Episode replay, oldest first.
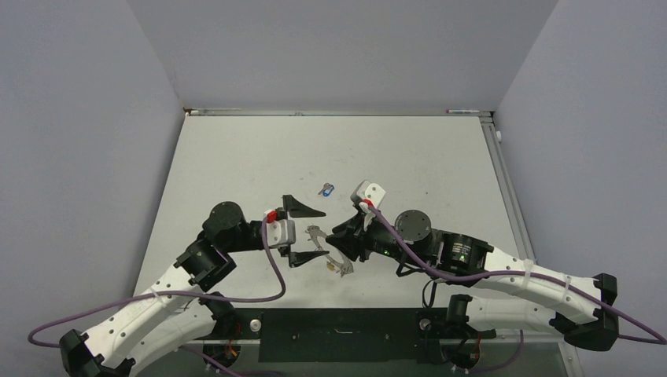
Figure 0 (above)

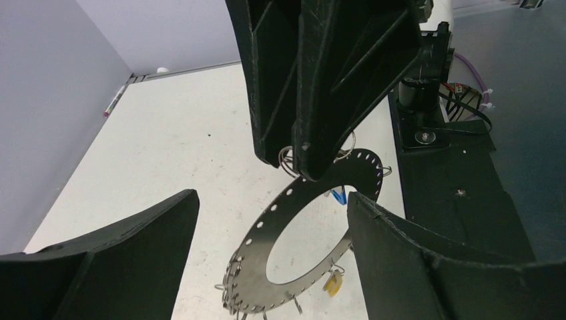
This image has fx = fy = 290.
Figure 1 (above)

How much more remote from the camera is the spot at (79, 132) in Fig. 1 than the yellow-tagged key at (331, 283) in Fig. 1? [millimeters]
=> 372
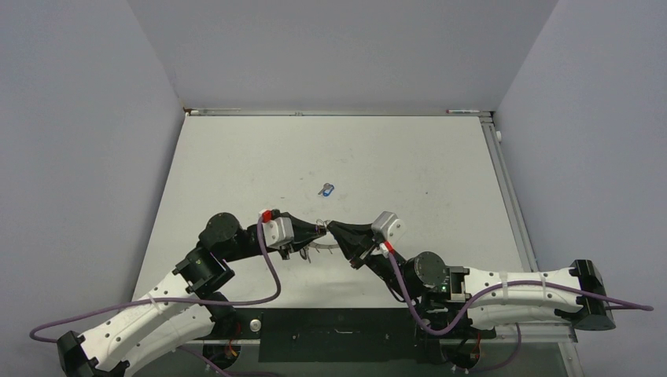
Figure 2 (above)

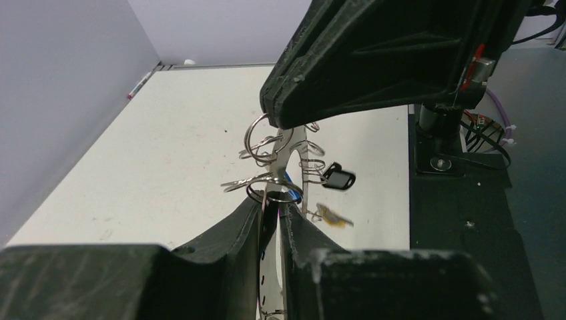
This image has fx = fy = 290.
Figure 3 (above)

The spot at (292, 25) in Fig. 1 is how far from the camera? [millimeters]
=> 134
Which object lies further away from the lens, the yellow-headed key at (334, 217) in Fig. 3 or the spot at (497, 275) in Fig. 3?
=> yellow-headed key at (334, 217) in Fig. 3
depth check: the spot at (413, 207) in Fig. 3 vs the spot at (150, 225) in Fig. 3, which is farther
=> spot at (150, 225) in Fig. 3
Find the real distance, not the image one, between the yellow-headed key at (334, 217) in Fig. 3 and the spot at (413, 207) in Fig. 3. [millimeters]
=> 116
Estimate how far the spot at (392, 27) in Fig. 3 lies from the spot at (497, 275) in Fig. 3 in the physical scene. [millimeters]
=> 371
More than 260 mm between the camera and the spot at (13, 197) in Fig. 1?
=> Yes
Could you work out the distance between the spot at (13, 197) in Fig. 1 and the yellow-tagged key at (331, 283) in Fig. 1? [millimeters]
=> 656
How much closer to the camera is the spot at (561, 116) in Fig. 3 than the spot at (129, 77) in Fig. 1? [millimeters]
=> 424
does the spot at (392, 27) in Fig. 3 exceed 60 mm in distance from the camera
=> Yes
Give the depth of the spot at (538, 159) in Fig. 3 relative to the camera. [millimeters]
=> 431
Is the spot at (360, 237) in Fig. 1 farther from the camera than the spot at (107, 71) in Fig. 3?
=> No
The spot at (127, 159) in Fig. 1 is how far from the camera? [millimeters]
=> 638
